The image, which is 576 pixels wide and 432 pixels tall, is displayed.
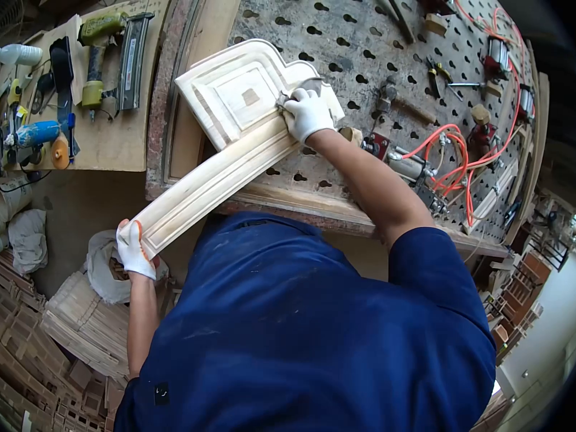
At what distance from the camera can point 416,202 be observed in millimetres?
290

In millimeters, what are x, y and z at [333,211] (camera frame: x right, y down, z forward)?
(139, -14, 665)

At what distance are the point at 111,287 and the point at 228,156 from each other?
4.101 ft

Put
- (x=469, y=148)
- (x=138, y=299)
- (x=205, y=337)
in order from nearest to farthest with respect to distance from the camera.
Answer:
(x=205, y=337), (x=138, y=299), (x=469, y=148)

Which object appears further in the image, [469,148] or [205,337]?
[469,148]

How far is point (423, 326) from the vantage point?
0.483 ft

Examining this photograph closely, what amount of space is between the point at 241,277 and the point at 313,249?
0.136m

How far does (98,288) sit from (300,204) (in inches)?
52.75

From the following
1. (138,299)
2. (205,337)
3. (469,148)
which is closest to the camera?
(205,337)

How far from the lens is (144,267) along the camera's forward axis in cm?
36.7

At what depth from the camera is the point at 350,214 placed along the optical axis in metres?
0.675

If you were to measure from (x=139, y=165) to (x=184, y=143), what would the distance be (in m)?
0.130

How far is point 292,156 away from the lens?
0.641 m

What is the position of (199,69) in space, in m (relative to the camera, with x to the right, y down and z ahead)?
(-0.175, -0.302, 0.356)

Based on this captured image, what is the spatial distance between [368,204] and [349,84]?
40.4 centimetres

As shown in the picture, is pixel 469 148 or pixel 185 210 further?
pixel 469 148

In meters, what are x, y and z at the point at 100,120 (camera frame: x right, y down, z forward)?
(-0.471, -0.243, 0.373)

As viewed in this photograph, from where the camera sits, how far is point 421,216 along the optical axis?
284mm

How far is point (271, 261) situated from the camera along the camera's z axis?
0.302m

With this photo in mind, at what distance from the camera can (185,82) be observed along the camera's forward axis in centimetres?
35.5

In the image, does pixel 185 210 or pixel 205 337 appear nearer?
pixel 205 337

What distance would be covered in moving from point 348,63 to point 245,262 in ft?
1.926

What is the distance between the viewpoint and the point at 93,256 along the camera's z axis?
1.008 meters
